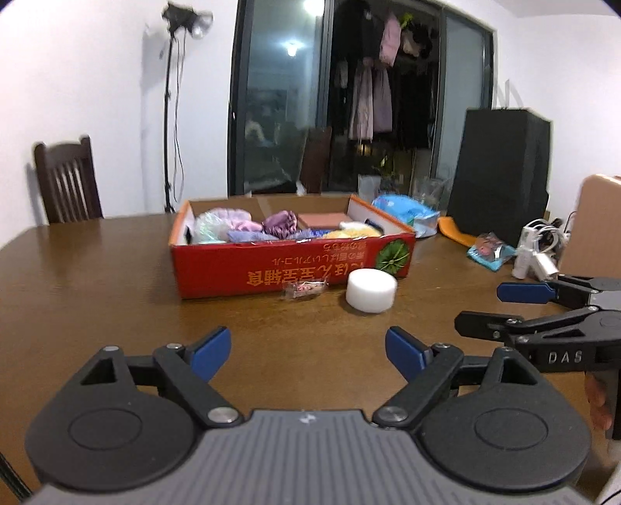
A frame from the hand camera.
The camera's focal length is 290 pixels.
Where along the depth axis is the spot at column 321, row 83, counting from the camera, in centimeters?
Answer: 174.9 cm, roughly.
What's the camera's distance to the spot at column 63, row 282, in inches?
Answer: Maybe 12.8 in.
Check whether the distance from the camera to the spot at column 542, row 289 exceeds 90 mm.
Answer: Yes
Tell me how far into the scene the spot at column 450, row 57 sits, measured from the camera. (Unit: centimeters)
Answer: 180.2 cm.
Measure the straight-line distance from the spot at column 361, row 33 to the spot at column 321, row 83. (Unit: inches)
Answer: 35.0 in
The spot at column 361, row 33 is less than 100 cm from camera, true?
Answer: No
